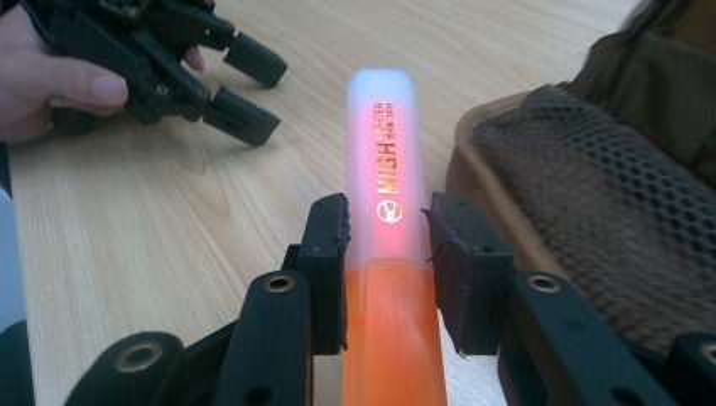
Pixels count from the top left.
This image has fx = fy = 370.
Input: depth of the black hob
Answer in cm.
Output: no black hob in this image
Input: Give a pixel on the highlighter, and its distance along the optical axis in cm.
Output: column 384, row 246, 8.5 centimetres
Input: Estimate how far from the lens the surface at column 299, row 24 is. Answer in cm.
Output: 35.1
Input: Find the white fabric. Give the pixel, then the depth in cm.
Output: no white fabric visible
